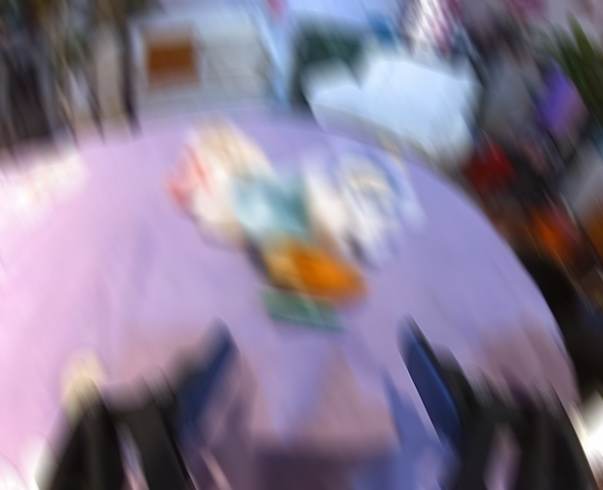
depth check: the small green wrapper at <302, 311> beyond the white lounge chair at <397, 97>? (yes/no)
No
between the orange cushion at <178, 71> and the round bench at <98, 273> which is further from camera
The orange cushion
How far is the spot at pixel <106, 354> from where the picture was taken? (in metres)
0.134 m
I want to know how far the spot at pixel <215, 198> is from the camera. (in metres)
0.229 m
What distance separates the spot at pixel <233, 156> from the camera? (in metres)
0.258 m
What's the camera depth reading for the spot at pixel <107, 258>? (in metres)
0.186 m
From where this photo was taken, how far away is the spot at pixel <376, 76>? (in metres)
1.456 m
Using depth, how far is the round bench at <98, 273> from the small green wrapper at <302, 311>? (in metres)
0.170 m
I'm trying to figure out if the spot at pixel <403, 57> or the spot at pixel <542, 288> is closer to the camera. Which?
The spot at pixel <542, 288>
